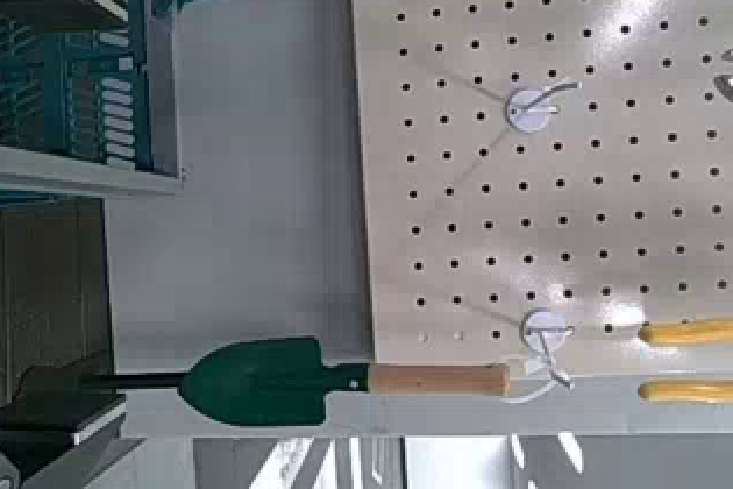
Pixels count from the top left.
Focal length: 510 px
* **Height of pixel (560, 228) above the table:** 3cm.
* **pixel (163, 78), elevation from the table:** 14cm.
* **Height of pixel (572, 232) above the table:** 3cm.
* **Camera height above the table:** 44cm.
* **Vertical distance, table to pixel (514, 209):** 3cm.
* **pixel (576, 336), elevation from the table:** 3cm.
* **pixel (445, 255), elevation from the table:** 4cm.
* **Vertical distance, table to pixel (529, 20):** 3cm.
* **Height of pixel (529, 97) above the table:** 4cm.
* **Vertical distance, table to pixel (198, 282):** 0cm.
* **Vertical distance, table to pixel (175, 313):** 0cm.
